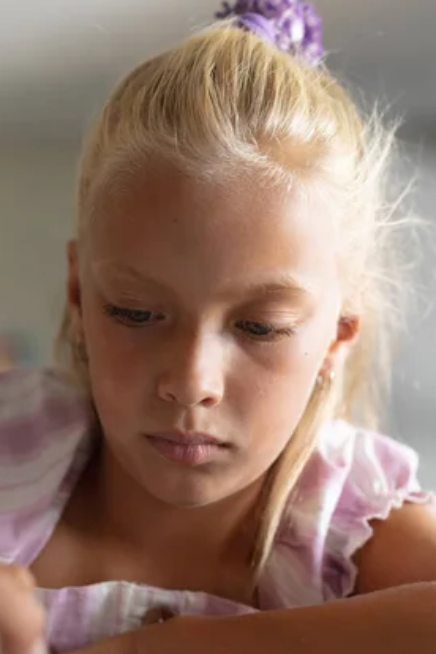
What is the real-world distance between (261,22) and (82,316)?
0.80 ft

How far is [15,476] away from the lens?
72 centimetres

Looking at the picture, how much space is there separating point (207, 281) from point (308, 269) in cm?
7

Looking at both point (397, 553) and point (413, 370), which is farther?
point (413, 370)

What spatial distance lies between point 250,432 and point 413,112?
109cm

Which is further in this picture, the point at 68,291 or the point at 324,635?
the point at 68,291

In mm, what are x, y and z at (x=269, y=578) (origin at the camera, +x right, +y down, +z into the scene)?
(30, 147, 699)

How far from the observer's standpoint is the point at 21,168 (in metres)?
1.92

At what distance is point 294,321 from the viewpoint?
0.64 meters

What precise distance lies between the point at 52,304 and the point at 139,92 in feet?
3.81

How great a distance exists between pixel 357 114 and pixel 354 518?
0.28 m

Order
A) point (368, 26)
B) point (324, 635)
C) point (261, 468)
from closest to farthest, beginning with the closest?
point (324, 635)
point (261, 468)
point (368, 26)

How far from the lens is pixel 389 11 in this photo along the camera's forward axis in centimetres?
135

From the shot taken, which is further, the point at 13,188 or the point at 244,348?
the point at 13,188

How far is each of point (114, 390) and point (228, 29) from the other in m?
0.26

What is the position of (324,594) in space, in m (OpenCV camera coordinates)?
(0.06, 0.16, 0.69)

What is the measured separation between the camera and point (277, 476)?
72cm

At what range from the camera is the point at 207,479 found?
64 centimetres

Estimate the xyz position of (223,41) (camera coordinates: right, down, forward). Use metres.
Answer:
(0.00, -0.17, 0.73)

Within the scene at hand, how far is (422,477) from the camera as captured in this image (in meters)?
1.69

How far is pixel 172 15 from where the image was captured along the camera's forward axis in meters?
1.39

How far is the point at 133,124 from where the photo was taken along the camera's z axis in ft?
2.26

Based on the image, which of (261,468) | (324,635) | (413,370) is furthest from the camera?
(413,370)
